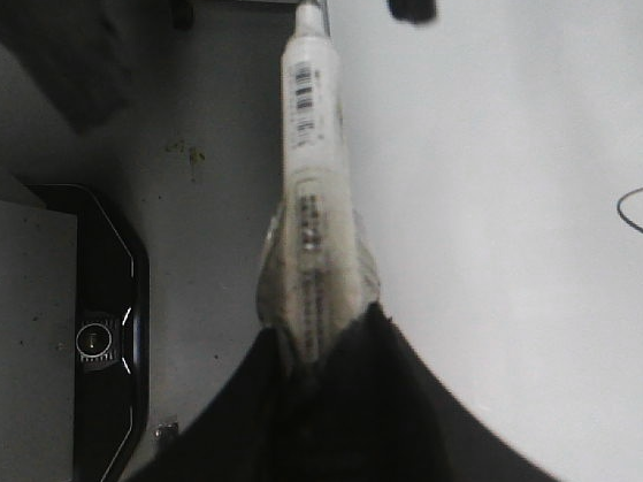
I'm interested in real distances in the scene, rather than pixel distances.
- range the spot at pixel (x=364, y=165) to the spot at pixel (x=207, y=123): 0.775 m.
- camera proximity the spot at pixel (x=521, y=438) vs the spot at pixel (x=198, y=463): The spot at pixel (x=198, y=463).
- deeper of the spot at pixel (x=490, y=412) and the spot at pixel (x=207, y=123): The spot at pixel (x=207, y=123).
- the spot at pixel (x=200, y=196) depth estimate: 1.118 m.
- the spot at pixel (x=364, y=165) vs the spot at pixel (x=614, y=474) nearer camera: The spot at pixel (x=614, y=474).
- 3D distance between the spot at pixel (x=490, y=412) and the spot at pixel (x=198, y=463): 0.320 m.
